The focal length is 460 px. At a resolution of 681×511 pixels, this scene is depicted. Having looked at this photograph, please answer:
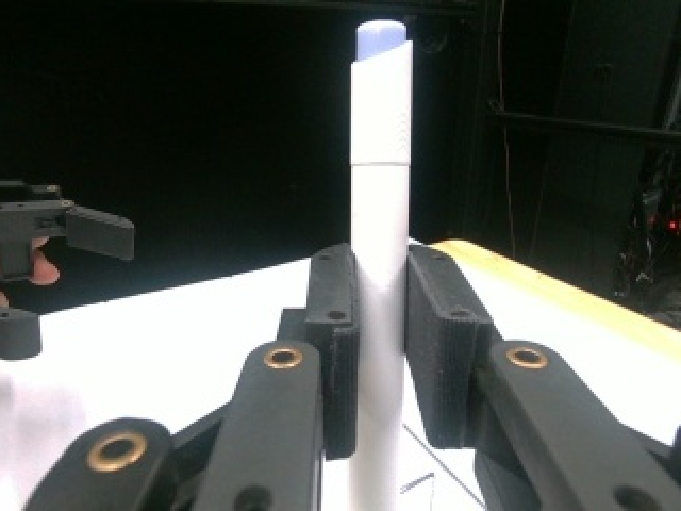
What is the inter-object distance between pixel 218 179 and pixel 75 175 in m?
0.272

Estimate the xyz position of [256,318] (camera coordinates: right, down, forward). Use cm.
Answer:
(-8.1, 6.0, 43.9)

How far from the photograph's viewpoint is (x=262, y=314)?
445 mm

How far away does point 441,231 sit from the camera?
1.490 metres

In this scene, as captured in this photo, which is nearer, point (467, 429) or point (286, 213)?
point (467, 429)

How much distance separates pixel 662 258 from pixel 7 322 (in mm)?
2265

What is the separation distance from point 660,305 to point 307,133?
1.739 meters

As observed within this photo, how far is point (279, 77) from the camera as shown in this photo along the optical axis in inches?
39.26

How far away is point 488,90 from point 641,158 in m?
0.550

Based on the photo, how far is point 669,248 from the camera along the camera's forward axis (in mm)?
1921

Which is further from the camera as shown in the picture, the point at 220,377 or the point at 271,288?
the point at 271,288

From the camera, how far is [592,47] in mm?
1464

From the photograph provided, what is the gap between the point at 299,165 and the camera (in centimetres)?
108.4

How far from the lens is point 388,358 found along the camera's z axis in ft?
0.322

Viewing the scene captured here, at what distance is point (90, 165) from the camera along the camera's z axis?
83.6 cm

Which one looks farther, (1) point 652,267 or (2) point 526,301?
(1) point 652,267

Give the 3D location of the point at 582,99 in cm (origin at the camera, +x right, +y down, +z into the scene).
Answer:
(78.9, -51.2, 152.4)
